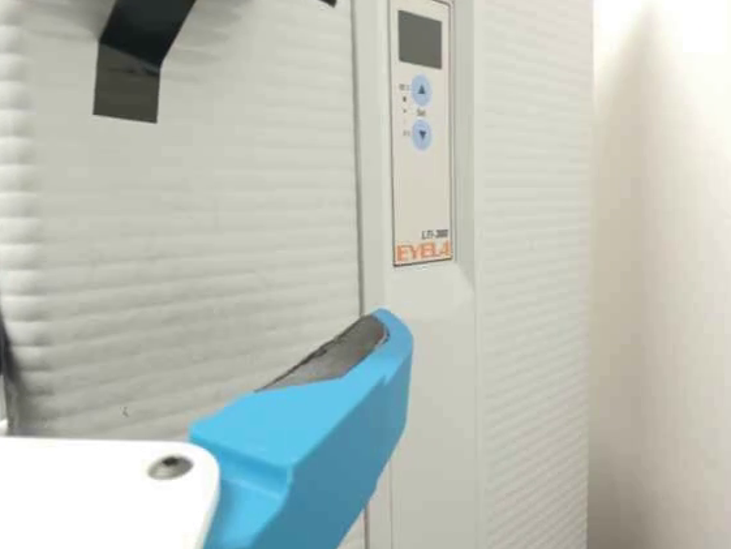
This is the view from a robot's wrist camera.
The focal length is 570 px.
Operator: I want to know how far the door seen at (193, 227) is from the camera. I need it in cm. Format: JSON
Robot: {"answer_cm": 13.7}
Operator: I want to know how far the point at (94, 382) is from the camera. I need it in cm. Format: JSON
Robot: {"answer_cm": 12.8}
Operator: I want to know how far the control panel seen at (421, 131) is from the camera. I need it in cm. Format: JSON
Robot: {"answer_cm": 17.5}
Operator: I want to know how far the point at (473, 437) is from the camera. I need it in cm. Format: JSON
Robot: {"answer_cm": 20.2}
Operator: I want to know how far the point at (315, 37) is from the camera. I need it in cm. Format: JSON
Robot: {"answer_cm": 15.1}
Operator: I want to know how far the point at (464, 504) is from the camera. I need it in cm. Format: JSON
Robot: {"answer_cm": 20.3}
